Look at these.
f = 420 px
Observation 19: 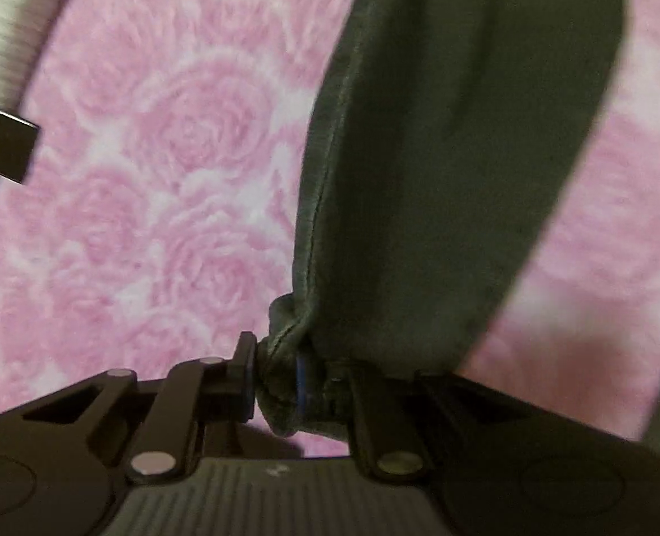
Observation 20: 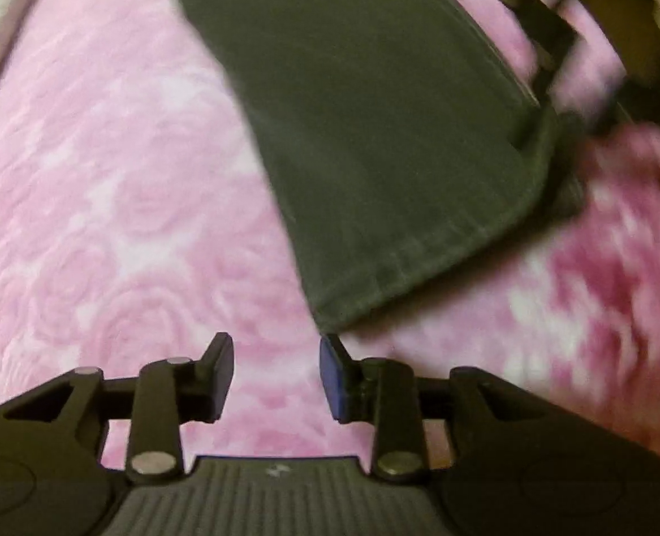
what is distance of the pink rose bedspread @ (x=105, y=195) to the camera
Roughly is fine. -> Approximately 33 cm.
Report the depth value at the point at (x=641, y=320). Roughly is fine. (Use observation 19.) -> Approximately 20 cm.
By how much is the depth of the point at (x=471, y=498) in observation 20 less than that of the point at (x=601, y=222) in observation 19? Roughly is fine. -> 15 cm.
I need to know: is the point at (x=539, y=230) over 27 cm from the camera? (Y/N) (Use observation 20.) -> N.
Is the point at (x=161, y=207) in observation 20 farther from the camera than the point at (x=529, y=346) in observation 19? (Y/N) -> Y.
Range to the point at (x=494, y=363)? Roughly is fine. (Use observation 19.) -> Approximately 23 cm.
